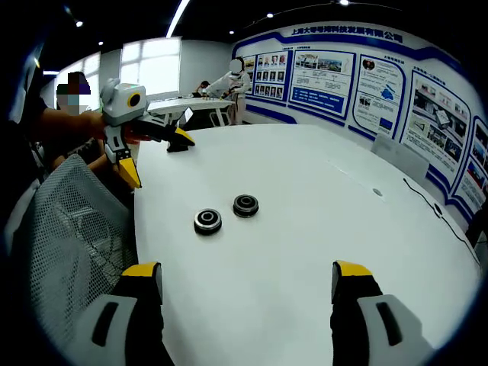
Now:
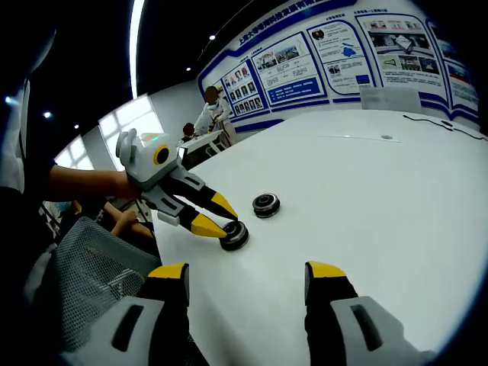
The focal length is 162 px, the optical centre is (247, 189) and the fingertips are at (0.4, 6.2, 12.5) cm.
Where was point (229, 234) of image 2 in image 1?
[205, 220]
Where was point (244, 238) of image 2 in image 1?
[216, 228]
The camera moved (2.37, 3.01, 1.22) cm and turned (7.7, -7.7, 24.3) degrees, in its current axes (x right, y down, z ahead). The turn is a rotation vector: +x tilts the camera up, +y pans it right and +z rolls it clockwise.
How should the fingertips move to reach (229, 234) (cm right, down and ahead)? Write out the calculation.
Match in image 1: (205, 220)
Lens distortion: small
With the camera's turn undone = (205, 220) rotated by (-7.7, 7.7, -24.3) degrees = (247, 252)
Disparity in x = 247 − 229 = 18 px
Pixels from centre = 247 − 247 = 0 px
Depth = (focal length × move right − pixels from centre × move ahead) / disparity = (162 × 2.37 − 0 × 1.22) / 18 = (383.94 − 0) / 18 = 383.94 / 18 = 21.3 cm
Right of the camera ≈ -2.4 cm
Down from the camera ≈ 6.2 cm
Offset = (right, down, depth) − fingertips = (-2.4, 6.2, 21.3) − (0.4, 6.2, 12.5) = (-2.8, 0.0, 8.8) cm
Between the fingers? no
